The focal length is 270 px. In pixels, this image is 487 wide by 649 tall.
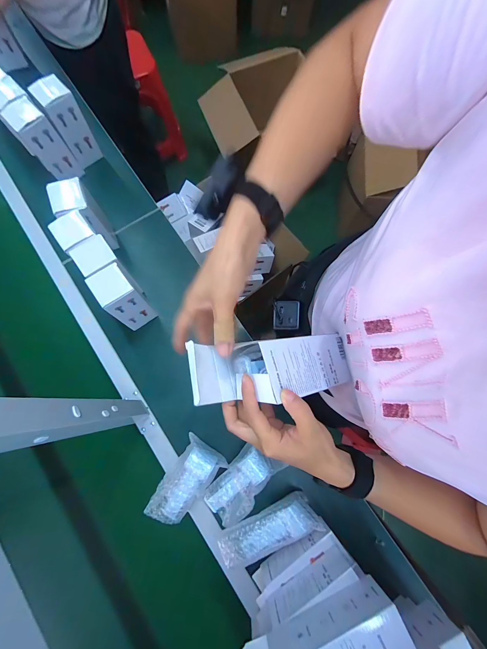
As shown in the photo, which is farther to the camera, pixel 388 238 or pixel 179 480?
pixel 179 480

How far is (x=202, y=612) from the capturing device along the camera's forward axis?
0.69 meters

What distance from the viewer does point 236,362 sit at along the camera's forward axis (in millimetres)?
337

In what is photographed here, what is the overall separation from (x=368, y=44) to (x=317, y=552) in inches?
28.28

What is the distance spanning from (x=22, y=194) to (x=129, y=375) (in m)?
0.57

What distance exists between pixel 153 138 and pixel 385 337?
4.871 ft

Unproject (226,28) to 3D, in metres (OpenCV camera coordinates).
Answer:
(-0.114, -1.859, 1.895)

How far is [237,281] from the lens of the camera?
29.0cm

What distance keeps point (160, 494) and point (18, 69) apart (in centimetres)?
125.2

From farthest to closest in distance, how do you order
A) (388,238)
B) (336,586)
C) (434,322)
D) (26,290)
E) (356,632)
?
(26,290), (336,586), (356,632), (388,238), (434,322)

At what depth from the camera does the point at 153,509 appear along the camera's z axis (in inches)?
20.55

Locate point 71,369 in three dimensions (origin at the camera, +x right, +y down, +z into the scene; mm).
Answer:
(-450, 123, 680)

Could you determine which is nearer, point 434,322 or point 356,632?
point 434,322

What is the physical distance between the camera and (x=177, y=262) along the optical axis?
2.577 feet

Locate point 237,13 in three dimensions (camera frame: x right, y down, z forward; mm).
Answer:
(-45, -1869, 1823)

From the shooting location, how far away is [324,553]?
1.554 feet

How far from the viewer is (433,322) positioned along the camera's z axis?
0.20 m

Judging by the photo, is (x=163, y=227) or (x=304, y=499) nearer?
(x=304, y=499)

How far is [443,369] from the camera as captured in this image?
0.20m

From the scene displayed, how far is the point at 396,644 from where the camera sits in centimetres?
33.1

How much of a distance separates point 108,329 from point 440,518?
0.70 m

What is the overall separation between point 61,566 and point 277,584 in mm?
438

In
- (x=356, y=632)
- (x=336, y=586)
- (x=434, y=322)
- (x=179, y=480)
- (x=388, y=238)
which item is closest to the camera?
(x=434, y=322)
